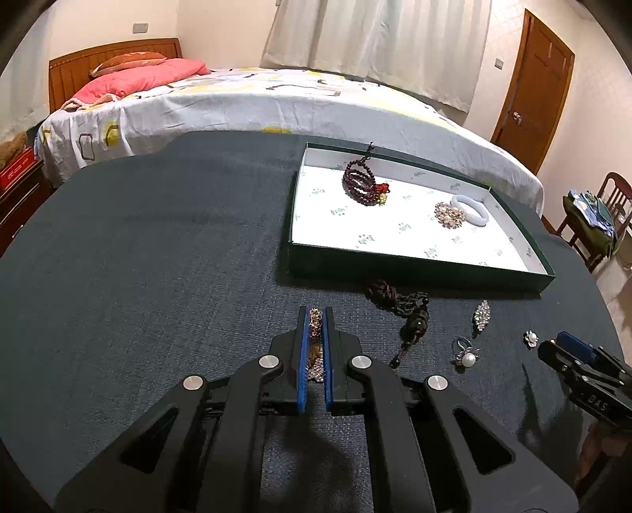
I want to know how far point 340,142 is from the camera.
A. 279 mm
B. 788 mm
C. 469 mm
C
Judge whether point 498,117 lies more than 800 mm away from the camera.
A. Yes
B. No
A
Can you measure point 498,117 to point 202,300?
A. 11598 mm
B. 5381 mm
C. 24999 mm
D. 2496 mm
D
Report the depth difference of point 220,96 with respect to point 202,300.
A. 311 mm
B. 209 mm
A
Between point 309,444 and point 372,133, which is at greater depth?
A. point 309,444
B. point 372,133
B
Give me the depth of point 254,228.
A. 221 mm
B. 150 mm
A
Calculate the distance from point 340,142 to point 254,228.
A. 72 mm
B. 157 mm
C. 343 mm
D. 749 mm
C
